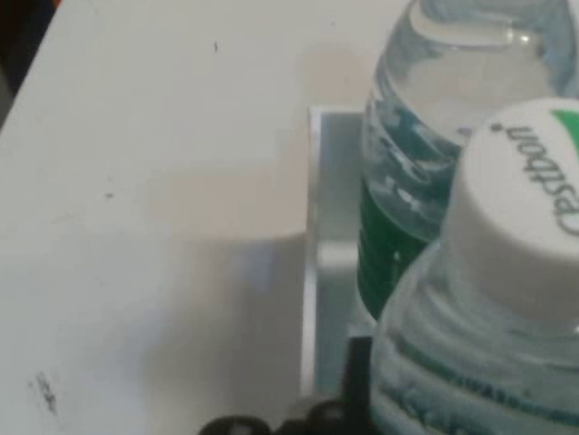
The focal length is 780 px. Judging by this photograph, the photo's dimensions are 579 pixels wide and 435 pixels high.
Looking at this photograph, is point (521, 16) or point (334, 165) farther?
point (334, 165)

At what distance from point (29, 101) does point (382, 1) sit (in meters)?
0.194

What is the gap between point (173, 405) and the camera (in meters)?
0.292

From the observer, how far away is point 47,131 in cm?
38.2

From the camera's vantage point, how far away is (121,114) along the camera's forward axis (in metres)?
0.387

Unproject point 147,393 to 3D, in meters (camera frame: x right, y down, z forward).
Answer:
(-0.053, 0.066, 0.296)

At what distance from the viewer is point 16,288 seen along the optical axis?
327 millimetres

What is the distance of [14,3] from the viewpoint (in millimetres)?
912

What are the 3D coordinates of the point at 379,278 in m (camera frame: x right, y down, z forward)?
(0.029, 0.020, 0.251)

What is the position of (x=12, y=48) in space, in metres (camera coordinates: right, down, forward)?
(-0.310, -0.190, 0.911)

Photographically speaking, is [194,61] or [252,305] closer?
[252,305]

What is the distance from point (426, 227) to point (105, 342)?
0.496 feet

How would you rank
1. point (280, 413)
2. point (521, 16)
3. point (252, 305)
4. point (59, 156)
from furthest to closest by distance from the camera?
point (59, 156) > point (252, 305) > point (280, 413) > point (521, 16)

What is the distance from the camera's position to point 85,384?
300 mm

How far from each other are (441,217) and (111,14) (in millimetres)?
283

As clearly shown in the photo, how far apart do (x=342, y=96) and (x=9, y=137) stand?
160mm

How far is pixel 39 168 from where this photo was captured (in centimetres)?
36.7

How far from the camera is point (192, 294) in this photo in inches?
12.68

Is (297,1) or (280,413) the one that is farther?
(297,1)

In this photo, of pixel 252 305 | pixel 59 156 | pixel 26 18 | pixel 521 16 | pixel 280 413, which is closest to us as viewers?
pixel 521 16

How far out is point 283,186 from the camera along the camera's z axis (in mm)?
357

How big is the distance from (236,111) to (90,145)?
7.0cm

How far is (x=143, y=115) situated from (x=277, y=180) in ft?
0.255
